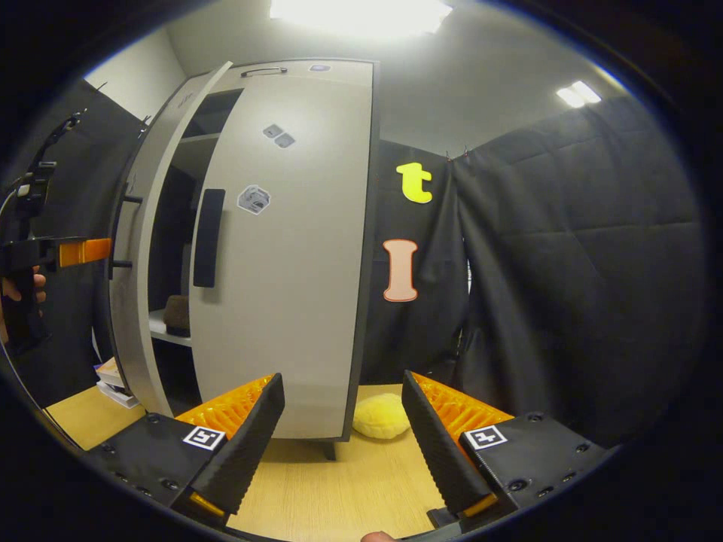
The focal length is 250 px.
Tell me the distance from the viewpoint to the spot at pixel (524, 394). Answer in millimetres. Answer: around 609 millimetres
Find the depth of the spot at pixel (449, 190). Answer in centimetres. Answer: around 111 centimetres
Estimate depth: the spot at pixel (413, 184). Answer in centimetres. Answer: around 109 centimetres
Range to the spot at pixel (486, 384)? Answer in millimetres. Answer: around 811 millimetres
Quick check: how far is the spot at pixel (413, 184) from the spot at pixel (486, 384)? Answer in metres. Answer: around 1.09 metres
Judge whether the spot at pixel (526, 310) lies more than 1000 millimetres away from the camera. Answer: no
